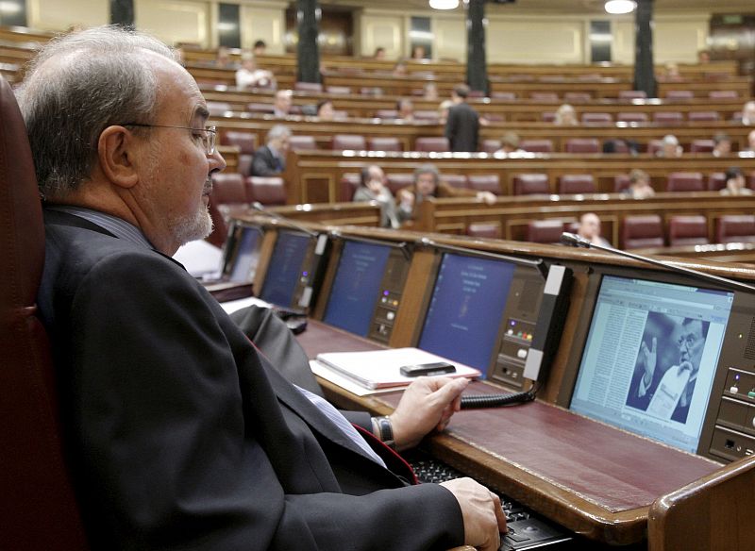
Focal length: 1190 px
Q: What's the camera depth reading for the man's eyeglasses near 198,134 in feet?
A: 5.2 feet
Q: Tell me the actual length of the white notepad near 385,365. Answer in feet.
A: 0.9 feet
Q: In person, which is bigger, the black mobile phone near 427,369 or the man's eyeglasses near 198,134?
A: The man's eyeglasses
